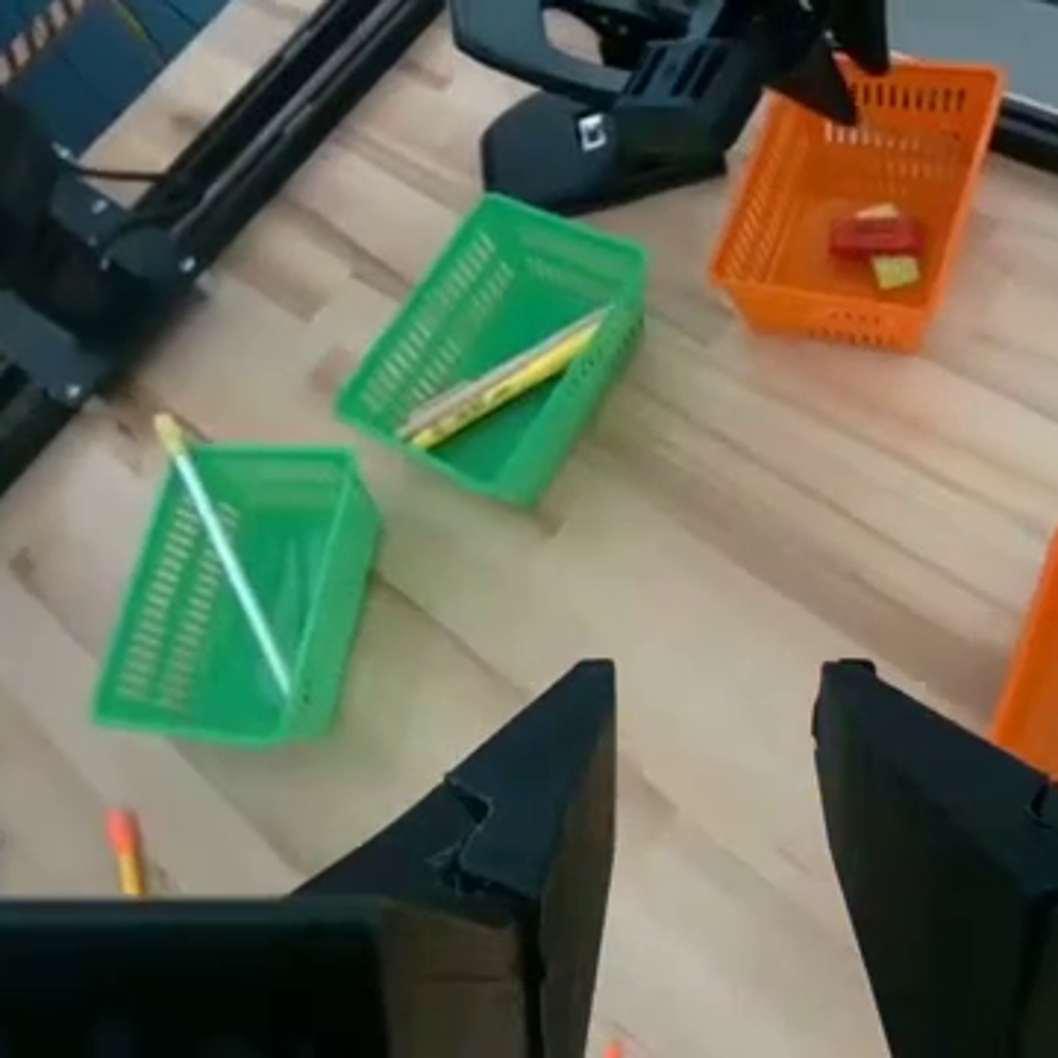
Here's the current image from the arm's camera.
1. Counting the red eraser seen at (862, 236) and the yellow pencil seen at (562, 354), how many lie further left in the image than the yellow pencil seen at (562, 354): none or one?
None.
2. Which way should a virtual pan shift the view, left or right, so that the red eraser seen at (862, 236) drifts toward the centre?
Right.
3. To make the centring error on the orange bin seen at (830, 171) worse, should the camera be rotated left or right?
Left.
4. Which way, right or left, is the correct direction to pan the camera to centre the orange bin seen at (830, 171)?
Right.
